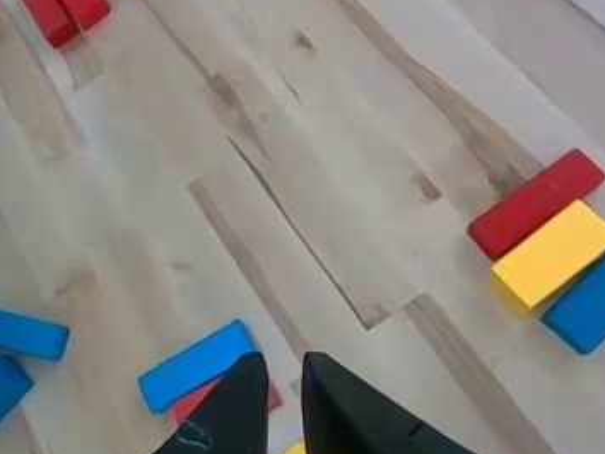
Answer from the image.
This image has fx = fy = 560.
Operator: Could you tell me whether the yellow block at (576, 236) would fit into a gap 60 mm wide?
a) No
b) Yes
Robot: b
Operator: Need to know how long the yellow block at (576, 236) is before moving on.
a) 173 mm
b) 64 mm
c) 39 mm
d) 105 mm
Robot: b
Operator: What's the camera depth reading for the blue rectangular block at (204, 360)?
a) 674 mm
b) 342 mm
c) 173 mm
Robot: b
